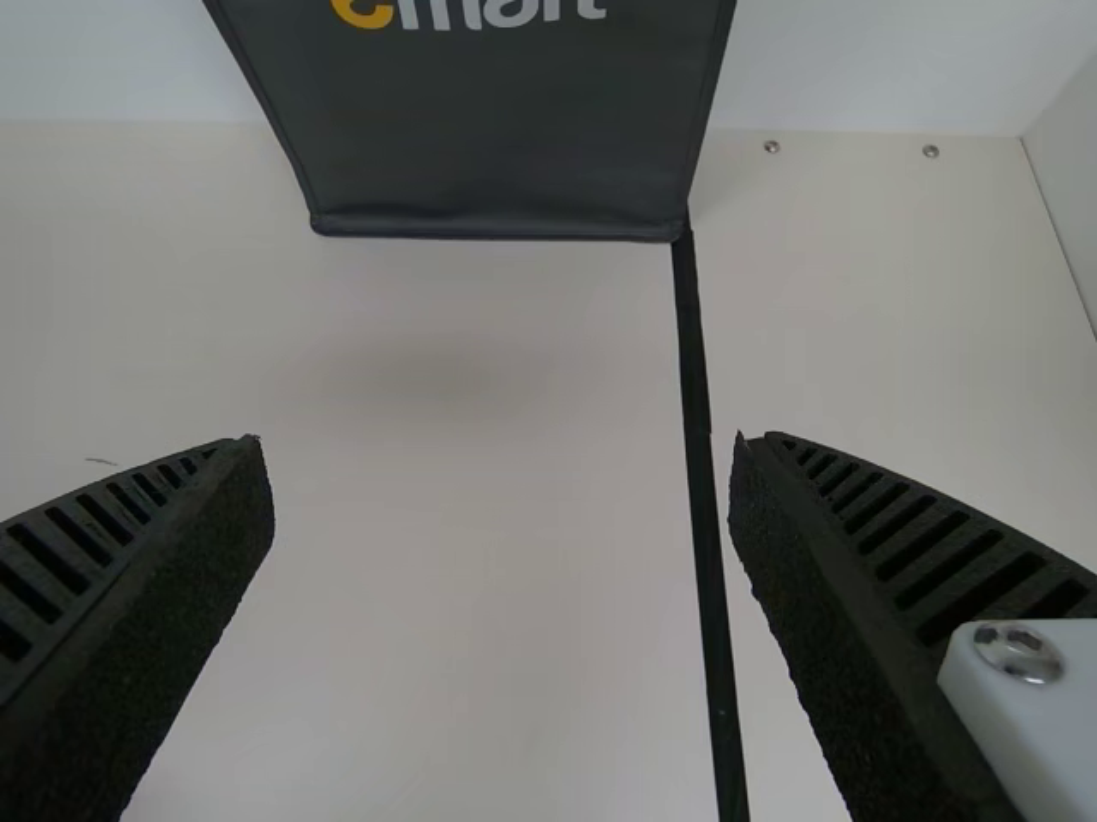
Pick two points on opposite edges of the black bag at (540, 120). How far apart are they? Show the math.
Actual span ≈ 28.5 cm
Endpoints: (271, 120), (705, 120)
Apparent span = 705 - 271 = 434 px
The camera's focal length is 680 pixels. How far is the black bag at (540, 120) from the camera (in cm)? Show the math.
Depth = focal length * actual span / apparent span = 680 * 28.5 / 434 = 44.7 cm
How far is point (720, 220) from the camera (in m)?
0.548
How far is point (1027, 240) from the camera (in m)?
0.543
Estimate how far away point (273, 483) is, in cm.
44.8
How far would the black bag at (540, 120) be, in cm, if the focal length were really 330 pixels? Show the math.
Depth = focal length * actual span / apparent span = 330 * 28.5 / 434 = 21.7 cm
